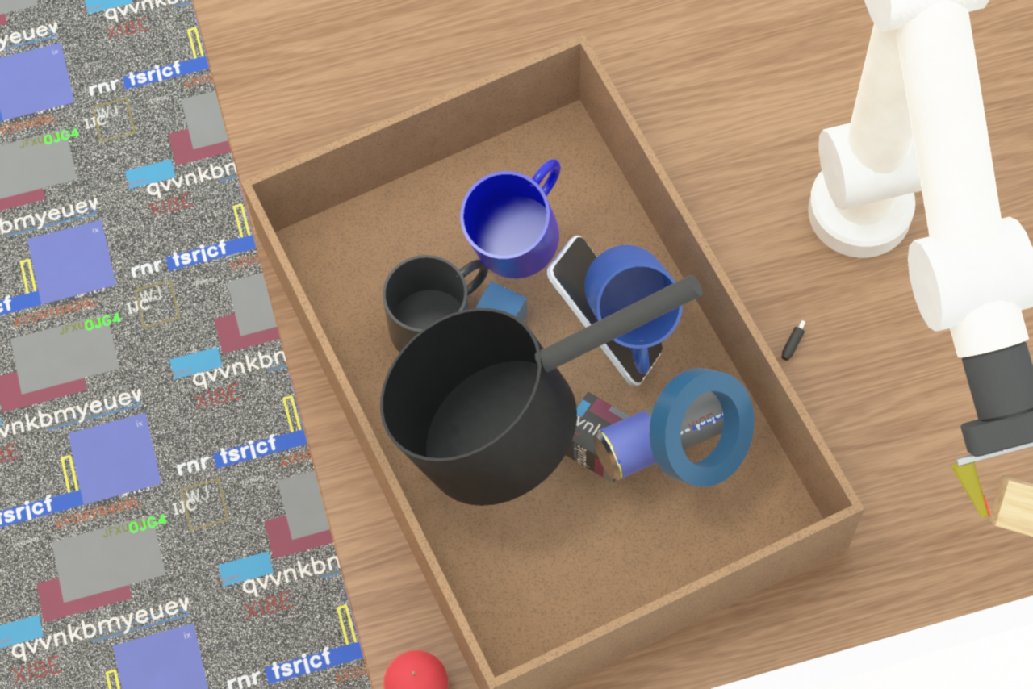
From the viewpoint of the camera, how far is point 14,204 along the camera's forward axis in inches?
128.44

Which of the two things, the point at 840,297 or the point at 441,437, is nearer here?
the point at 441,437

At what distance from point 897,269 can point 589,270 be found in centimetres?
35.7

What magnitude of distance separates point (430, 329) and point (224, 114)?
0.452 metres

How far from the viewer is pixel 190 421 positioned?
122.24 inches

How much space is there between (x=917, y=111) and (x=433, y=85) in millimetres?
665

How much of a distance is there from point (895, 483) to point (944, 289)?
33.9 centimetres

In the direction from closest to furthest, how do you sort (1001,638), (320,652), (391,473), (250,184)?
(1001,638) < (391,473) < (250,184) < (320,652)

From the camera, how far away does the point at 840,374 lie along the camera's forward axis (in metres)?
2.156

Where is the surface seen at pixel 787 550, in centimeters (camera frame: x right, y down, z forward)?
(26.1, 19.9, 197.0)

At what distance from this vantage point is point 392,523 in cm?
210.0

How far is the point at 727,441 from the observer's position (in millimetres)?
2027

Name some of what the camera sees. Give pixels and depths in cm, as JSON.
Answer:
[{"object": "mug", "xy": [512, 221], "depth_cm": 214.1}]

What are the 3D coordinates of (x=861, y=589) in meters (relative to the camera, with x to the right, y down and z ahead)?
(0.348, 0.247, 2.061)

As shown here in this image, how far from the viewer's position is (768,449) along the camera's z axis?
2.121 metres

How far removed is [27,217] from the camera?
325.3 centimetres

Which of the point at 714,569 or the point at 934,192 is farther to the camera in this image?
the point at 714,569

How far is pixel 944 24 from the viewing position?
5.903 feet
